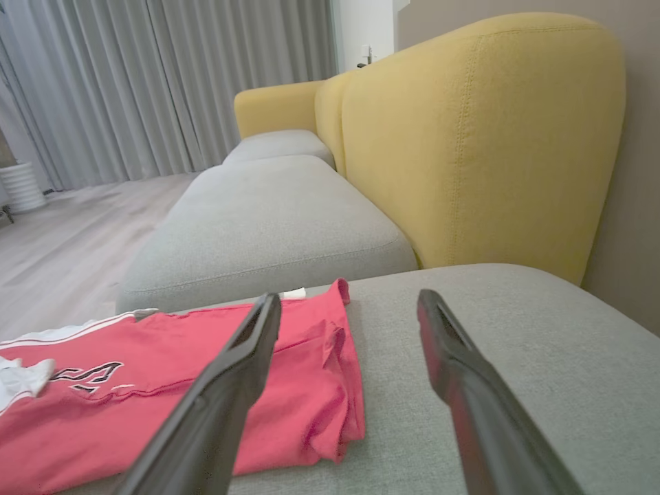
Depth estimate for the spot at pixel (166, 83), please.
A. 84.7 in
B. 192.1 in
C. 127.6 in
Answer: C.
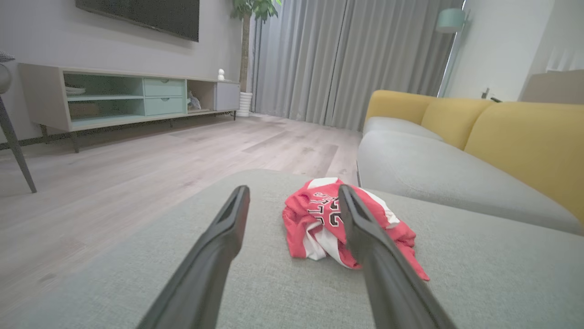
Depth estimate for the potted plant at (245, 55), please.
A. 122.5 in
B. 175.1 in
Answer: A.
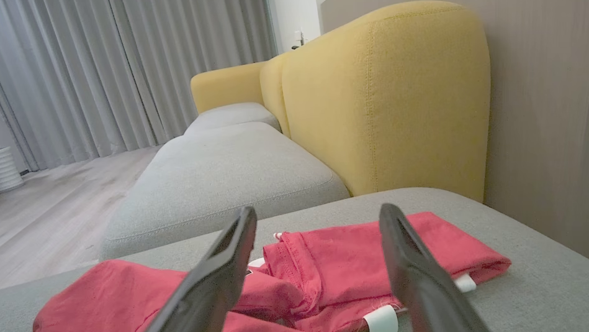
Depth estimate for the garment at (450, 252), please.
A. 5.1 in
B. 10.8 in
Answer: B.
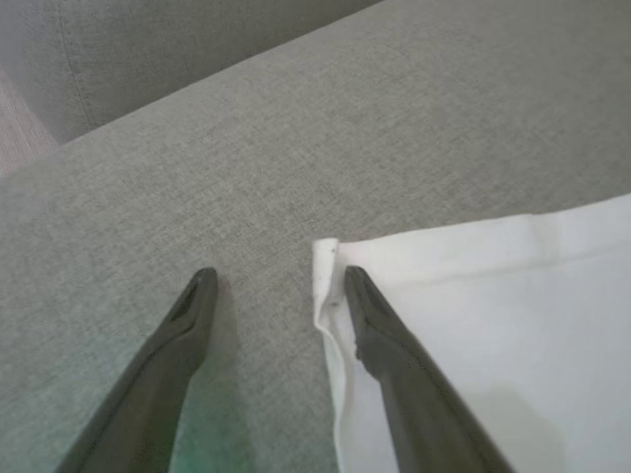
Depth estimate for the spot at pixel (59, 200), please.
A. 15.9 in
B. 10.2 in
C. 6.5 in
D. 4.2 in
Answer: D.
